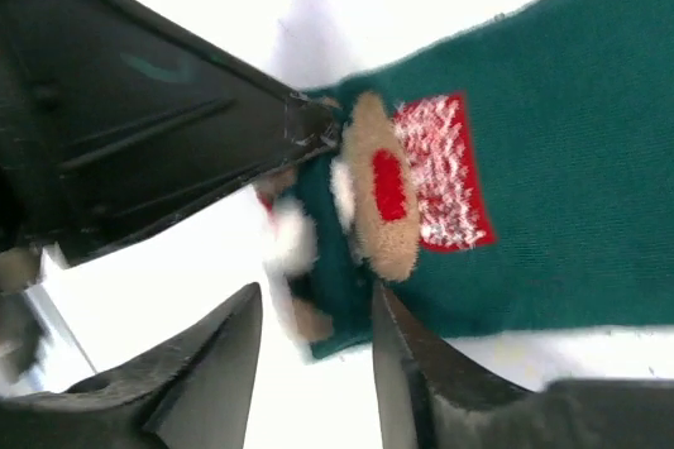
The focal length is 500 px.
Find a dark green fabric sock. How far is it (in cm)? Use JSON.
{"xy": [588, 99], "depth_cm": 10.9}
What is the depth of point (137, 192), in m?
0.13
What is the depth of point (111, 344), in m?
0.30
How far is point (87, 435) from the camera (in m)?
0.05
